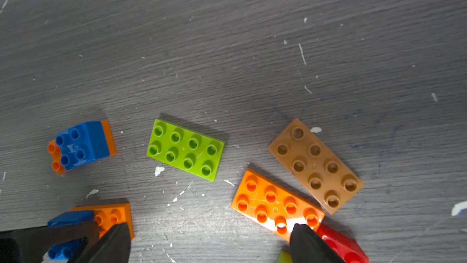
Does the long orange lego brick at (315, 166) appear on the left or right relative to the tool tip? Reply in plain English.
=> Compared with the jaws, the long orange lego brick at (315, 166) is off to the right.
For the green brick at (181, 147), what's the left/right correction for the gripper? Round it. Reply in plain English.
=> To be in line with the green brick at (181, 147), the fingertips should slide 3 centimeters to the left.
After going 4 centimeters forward, am I still short of the green brick at (181, 147)? (Y/N)
=> Y
What is the depth gap between the gripper fingertips and the long orange lego brick at (315, 166), along the approach direction only? Round it. Reply in plain English.
=> The along-axis distance from the fingertips to the long orange lego brick at (315, 166) works out to 6 centimeters.
Operator question: is the blue brick at (81, 143) on the right of the gripper? (Y/N)
=> N
Given the gripper's current pointing direction, how far ahead of the fingertips is the blue brick at (81, 143)? Round it. Reply in plain English.
=> The approach depth from the fingertips to the blue brick at (81, 143) is about 9 centimeters.
